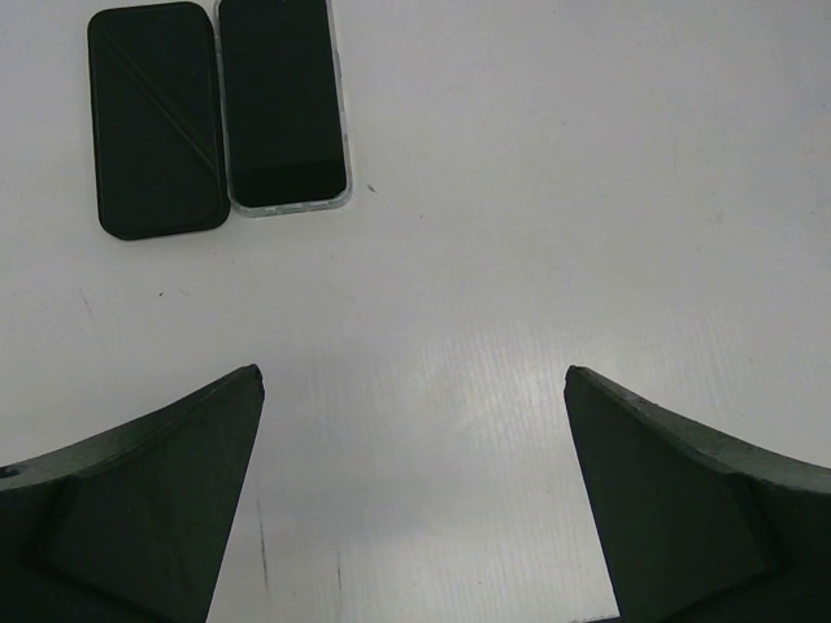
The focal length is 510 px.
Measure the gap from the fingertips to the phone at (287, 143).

0.221 m from the fingertips.

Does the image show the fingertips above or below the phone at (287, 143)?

The fingertips appear below the phone at (287, 143) in the image.

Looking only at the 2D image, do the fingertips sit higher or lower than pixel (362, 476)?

In the 2D image, the fingertips appear higher than pixel (362, 476).

